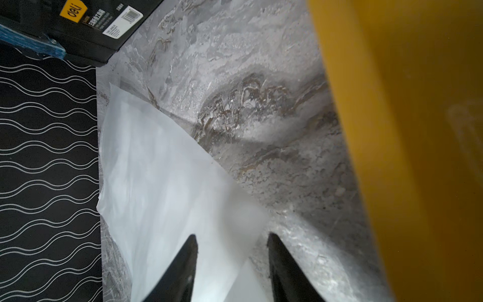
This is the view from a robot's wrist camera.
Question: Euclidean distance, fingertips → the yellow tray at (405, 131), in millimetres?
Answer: The gap is 98mm.

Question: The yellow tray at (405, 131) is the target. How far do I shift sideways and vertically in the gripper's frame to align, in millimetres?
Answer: The gripper should go 77mm to the right and 60mm up.

